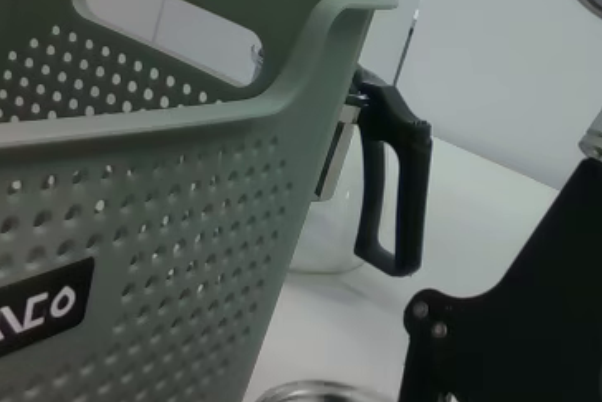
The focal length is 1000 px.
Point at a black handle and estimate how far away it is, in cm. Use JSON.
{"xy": [387, 121], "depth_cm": 56.9}
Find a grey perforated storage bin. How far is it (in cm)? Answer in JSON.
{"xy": [60, 394], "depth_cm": 29.5}
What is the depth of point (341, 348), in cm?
52.7
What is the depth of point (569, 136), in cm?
94.8
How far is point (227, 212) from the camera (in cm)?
34.1
